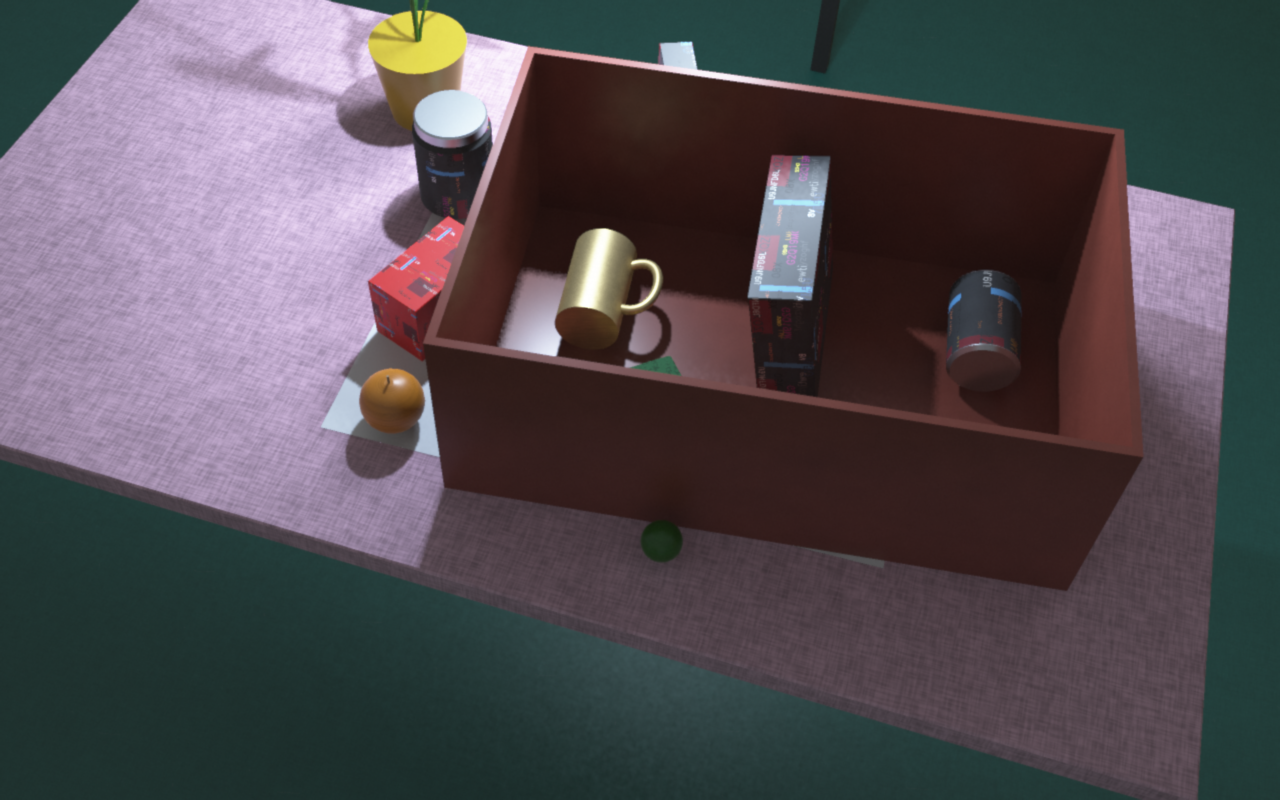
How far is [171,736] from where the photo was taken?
2.102m

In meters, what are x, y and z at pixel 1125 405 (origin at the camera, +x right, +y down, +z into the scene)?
(0.409, 0.005, 1.155)

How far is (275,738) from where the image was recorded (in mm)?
2105

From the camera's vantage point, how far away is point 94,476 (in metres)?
1.332

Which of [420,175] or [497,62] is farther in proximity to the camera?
[497,62]

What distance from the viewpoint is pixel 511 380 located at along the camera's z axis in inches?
46.28

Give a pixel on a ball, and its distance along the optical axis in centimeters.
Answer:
(661, 541), 126.0 centimeters

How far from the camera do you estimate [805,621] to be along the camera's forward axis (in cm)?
125.6

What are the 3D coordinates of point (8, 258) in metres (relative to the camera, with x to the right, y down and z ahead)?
(-0.688, -0.154, 1.492)

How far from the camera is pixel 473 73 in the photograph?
1704 mm

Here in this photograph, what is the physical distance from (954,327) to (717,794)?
97.1 cm

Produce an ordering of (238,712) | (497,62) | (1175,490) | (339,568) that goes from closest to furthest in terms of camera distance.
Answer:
(1175,490), (497,62), (238,712), (339,568)

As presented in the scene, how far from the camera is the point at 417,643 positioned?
221.0 centimetres

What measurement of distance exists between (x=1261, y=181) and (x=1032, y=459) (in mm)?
2124

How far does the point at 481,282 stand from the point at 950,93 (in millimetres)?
2039

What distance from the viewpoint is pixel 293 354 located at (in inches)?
56.10

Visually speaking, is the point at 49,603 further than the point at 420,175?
Yes

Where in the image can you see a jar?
(450, 150)

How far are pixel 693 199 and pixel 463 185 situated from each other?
0.253 m
